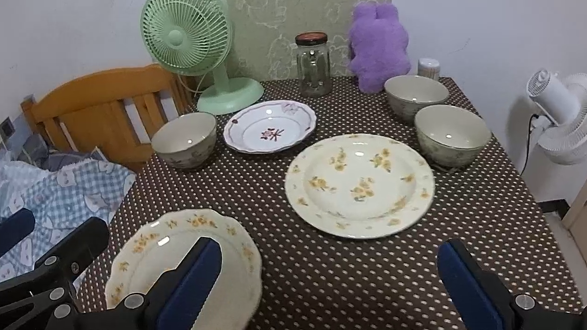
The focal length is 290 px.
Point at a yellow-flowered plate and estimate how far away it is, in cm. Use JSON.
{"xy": [359, 185], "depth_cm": 41.1}
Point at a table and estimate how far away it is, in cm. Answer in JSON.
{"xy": [378, 308], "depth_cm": 27.3}
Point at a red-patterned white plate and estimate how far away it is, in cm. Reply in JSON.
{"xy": [269, 132], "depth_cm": 52.8}
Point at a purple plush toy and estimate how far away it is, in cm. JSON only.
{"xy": [378, 48], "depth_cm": 58.8}
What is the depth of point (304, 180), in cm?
39.2
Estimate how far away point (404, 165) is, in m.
0.41
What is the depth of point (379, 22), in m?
0.59
